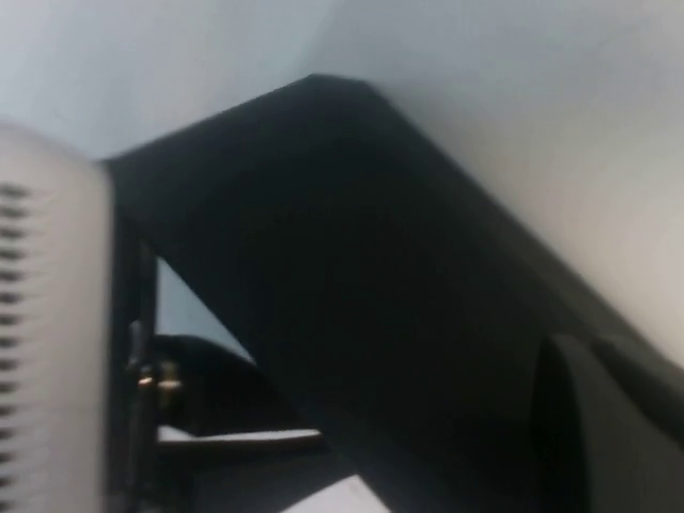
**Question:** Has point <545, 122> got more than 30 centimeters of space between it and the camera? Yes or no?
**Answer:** no

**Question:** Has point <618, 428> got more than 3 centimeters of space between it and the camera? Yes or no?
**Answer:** yes

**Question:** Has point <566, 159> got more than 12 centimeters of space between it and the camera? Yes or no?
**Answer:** yes

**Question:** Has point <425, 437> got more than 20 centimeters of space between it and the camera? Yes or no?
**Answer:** no

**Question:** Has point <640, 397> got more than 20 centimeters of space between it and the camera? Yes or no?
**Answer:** no

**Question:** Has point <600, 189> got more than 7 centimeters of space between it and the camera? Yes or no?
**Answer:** yes

